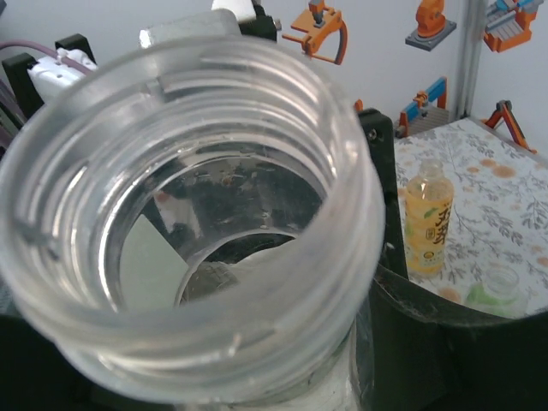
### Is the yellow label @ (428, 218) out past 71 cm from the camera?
nope

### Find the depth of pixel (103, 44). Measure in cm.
65.2

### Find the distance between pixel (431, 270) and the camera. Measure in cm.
53.4

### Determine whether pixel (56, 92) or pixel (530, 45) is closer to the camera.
pixel (56, 92)

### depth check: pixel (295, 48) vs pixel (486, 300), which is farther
pixel (295, 48)

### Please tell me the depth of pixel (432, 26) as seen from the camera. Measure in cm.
77.4

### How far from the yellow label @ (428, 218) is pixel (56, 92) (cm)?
47.9

